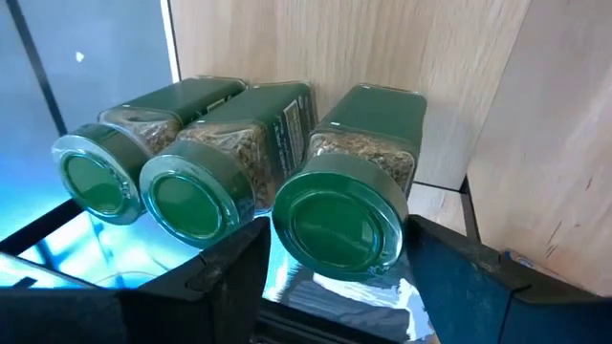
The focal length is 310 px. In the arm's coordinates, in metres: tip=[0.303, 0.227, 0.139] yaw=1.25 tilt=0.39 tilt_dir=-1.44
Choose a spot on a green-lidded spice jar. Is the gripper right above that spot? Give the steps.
Green-lidded spice jar: at (213, 178)
Going straight down, the gripper lands at: (337, 228)
Offset right in the image ≈ -0.038 m
Offset up in the image ≈ 0.020 m
Image right, in the arm's axes = (cos(yaw), sin(yaw)) = (cos(1.25), sin(1.25)) = (0.315, 0.949)
Image up, in the arm's axes = (-sin(yaw), cos(yaw)) = (-0.949, 0.315)
Move = offset right × image right + offset up × image up = -0.038 × (0.315, 0.949) + 0.020 × (-0.949, 0.315) = (-0.031, -0.030) m
New position = tip + move = (0.303, 0.227) + (-0.031, -0.030) = (0.272, 0.197) m
Distance to move = √((-0.031)² + (-0.030)²) = 0.043 m
Lined up (within 0.02 m)? 0.043 ≥ 0.02, so no
